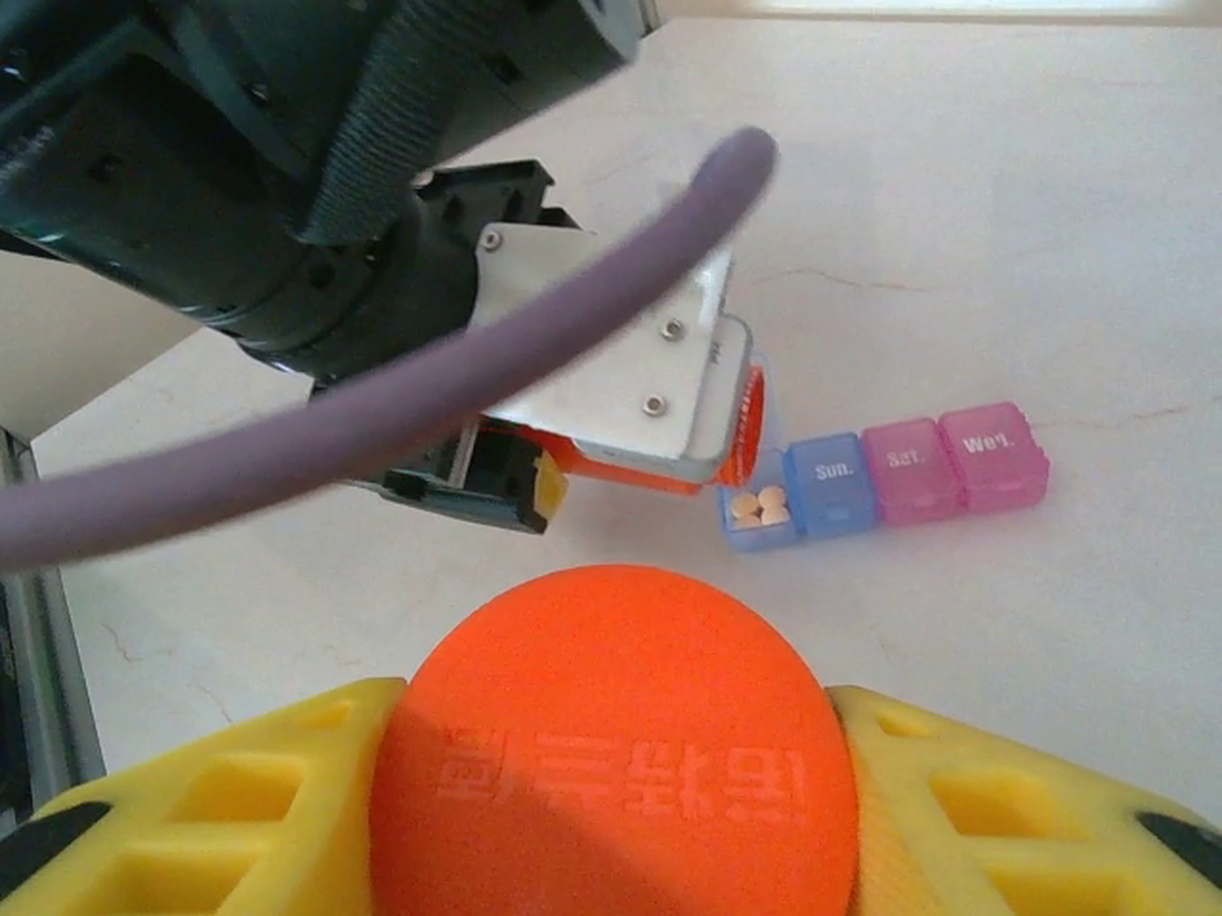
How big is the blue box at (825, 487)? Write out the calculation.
True size ≈ 2.9 cm
Endpoints: (790, 495), (869, 479)
Size in pixels = √((869 − 790)² + (495 − 479)²) = 81 px
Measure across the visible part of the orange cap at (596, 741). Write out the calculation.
True size ≈ 4.8 cm
Endpoints: (384, 741), (844, 741)
Size in pixels = 844 − 384 = 460 px
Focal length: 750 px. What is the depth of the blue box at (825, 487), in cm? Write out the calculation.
Depth = focal length × true size / size in pixels = 750 × 2.9 / 81 = 26.9 cm
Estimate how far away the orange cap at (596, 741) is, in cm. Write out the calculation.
Depth = focal length × true size / size in pixels = 750 × 4.8 / 460 = 7.8 cm
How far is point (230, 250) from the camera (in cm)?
14.9
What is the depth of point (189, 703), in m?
0.336
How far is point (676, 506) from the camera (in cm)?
32.3
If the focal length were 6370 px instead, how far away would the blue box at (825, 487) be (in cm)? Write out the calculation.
Depth = focal length × true size / size in pixels = 6370 × 2.9 / 81 = 228.1 cm
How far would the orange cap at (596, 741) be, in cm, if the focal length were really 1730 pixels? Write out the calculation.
Depth = focal length × true size / size in pixels = 1730 × 4.8 / 460 = 18.1 cm
